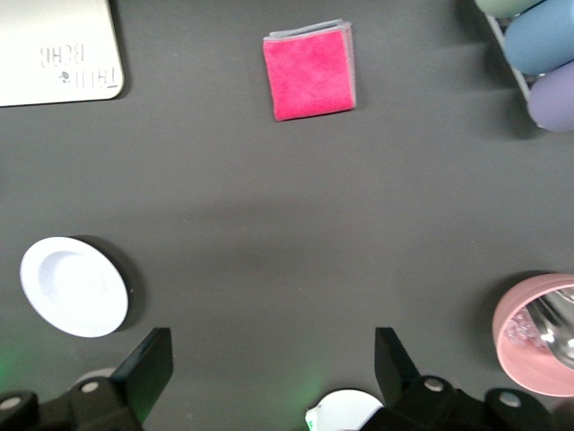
point (435, 407) to point (213, 118) straight line (centimeters): 53
point (435, 407) depth value (centimeters): 9
lens-to-point (514, 87) distance (centimeters): 48
point (421, 215) camera range (centimeters): 56
point (392, 70) depth (from camera) (centimeters): 49
estimated depth of point (370, 99) (centimeters): 51
farther target (point (213, 118), point (418, 381)): point (213, 118)
